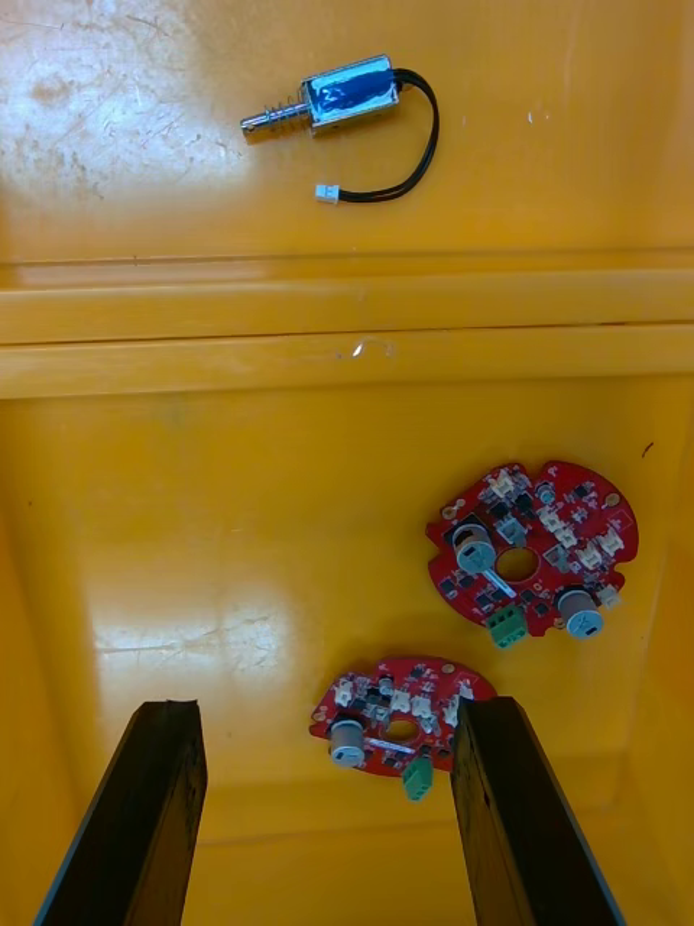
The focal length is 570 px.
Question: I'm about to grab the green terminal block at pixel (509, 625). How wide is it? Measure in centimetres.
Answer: 1.7 cm

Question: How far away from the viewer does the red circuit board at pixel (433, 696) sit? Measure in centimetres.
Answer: 27.0 cm

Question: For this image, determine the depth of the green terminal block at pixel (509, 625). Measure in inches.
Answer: 10.4 in

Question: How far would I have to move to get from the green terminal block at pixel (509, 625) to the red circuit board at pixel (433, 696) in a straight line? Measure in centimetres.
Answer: 5.0 cm

